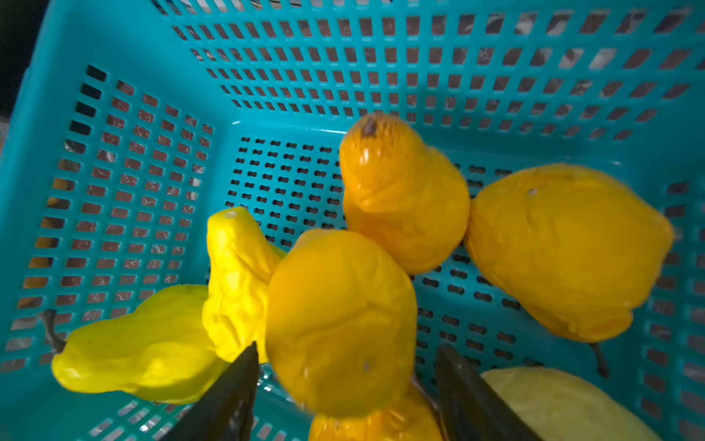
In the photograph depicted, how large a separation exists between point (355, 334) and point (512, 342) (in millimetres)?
115

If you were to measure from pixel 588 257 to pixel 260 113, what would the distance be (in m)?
0.21

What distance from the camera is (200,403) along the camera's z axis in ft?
0.22

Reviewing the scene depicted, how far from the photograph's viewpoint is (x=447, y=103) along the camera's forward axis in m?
0.14

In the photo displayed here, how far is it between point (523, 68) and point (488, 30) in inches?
0.92

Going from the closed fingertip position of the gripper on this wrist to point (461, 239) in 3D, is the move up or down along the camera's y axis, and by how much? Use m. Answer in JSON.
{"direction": "up", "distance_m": 0.041}

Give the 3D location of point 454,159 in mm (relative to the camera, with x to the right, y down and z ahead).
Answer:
(72, -36, 164)

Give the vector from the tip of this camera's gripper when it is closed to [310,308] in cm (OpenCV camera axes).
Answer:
(-1.2, -2.2, -1.3)

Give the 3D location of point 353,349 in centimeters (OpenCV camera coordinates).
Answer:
(0.2, 4.1, 8.1)

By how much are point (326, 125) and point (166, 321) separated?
0.521 feet

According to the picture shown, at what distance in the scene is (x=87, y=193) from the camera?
15.0 centimetres

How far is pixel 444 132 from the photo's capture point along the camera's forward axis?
158 millimetres

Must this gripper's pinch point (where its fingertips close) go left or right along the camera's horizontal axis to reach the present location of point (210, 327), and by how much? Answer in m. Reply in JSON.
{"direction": "left", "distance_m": 0.075}

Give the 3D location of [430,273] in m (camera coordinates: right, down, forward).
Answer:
(0.054, 0.034, 0.158)

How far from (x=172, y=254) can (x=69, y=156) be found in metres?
0.08

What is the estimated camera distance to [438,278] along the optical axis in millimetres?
157

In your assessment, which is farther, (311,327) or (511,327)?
(511,327)

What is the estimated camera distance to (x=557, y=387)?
101 millimetres

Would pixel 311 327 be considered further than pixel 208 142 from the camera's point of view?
No

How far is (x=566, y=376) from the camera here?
0.11m

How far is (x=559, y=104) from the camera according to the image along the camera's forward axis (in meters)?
0.12

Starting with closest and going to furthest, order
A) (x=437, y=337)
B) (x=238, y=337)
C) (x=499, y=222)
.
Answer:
(x=499, y=222), (x=238, y=337), (x=437, y=337)

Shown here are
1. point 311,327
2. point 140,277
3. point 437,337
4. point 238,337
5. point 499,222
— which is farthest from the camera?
point 140,277

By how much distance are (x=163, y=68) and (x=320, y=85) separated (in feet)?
0.36

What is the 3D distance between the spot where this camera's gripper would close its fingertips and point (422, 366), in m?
0.08

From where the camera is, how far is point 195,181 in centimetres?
21.1

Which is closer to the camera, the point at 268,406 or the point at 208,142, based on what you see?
the point at 268,406
